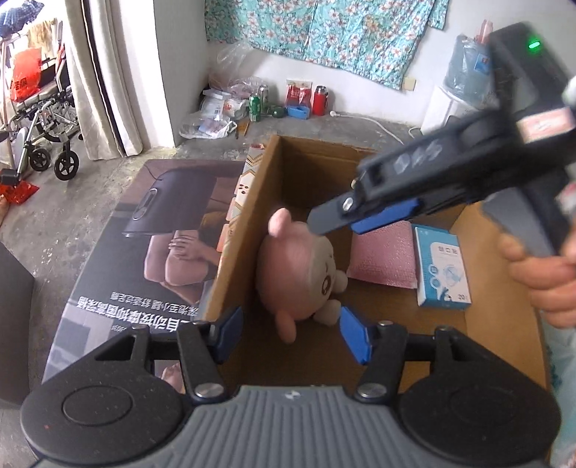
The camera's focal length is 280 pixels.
Between the open cardboard box located at (248, 230) and the point at (77, 168), what's the distance, in centimeters?
=> 157.3
Between the point at (96, 218) and the point at (231, 277), what's the distance, in centimeters?
=> 117.3
Between the point at (336, 36) and the point at (179, 169), what's the distance, in centimeters?
=> 137.5
Between the point at (236, 129) and the point at (137, 241), what's the distance, in centimeters?
=> 121.4
Please report the distance between the lens and the open cardboard box located at (248, 230). Answer in centimeters.
=> 22.8
I need to know: is the point at (137, 241) over 30 cm from the camera?
=> Yes
I need to know which of the point at (77, 168) and the point at (231, 277) is farther from the camera.
=> point at (77, 168)
